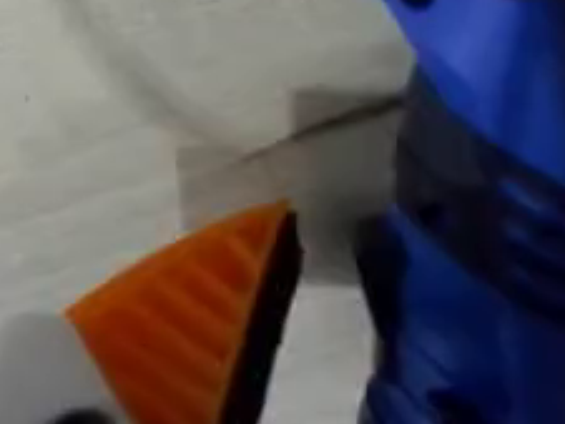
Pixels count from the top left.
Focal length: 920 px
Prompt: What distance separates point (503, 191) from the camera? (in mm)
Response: 158

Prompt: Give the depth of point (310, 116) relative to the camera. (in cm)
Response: 20.0

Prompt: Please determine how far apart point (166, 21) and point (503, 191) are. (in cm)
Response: 8.1

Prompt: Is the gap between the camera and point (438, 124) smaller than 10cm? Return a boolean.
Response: false

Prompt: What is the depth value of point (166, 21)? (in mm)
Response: 198

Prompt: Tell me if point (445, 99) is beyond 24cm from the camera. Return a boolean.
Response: false

